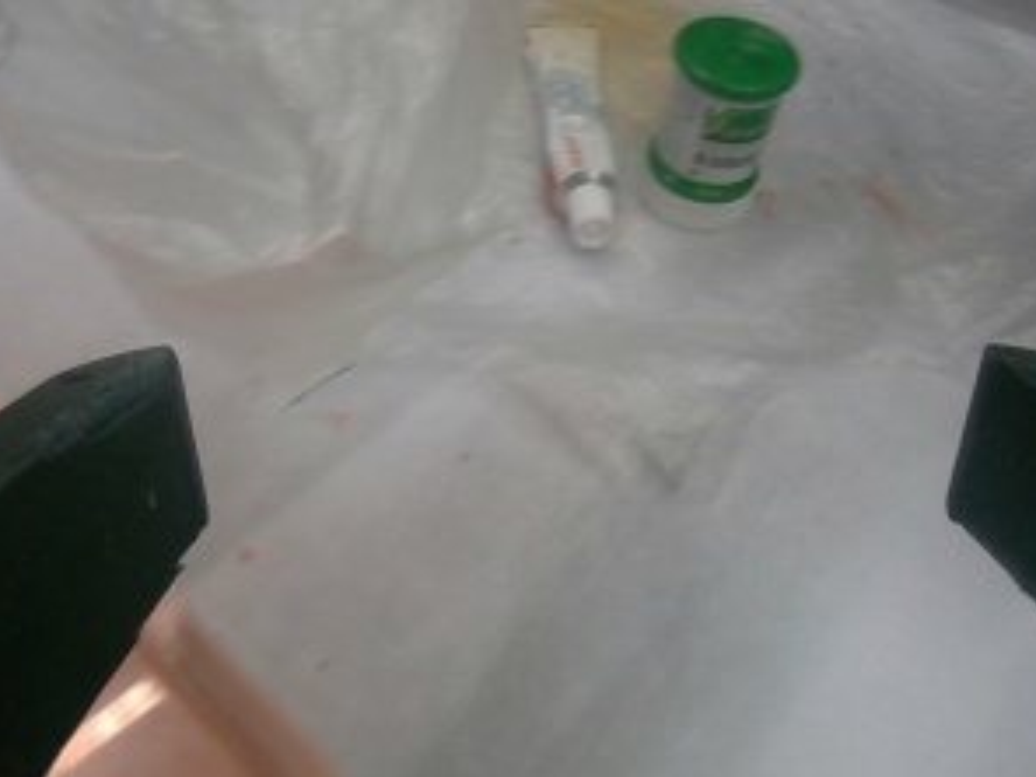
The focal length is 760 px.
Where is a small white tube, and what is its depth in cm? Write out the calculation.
Location: (568, 131)
Edge pixels: (542, 141), (608, 131)
Size in pixels = sqrt((608 - 542)^2 + (141 - 131)^2) = 67 px
Actual size ≈ 2.3 cm
Distance = focal length * actual size / size in pixels = 760 * 2.3 / 67 = 26.1 cm
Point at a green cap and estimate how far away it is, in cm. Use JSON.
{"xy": [726, 92], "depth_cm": 22.3}
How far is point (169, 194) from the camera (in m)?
0.245
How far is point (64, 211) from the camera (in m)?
0.238
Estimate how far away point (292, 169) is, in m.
0.257
